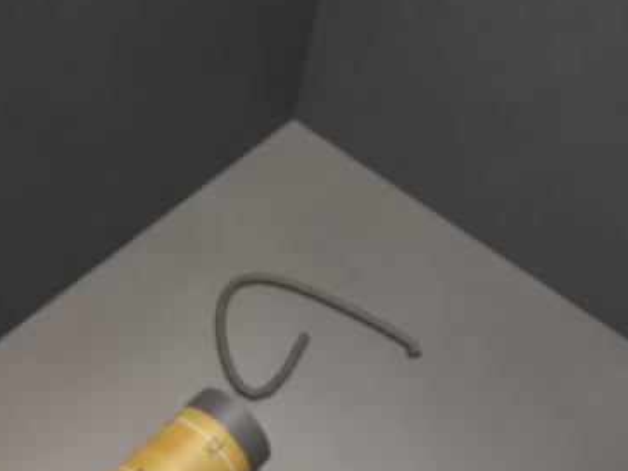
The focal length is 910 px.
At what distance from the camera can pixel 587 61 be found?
45.7 centimetres

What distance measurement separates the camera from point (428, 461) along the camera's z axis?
18.32 inches

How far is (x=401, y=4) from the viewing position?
0.503 meters

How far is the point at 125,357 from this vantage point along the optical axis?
47.0 cm

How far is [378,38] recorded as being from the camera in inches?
20.71

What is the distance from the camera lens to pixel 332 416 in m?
0.471
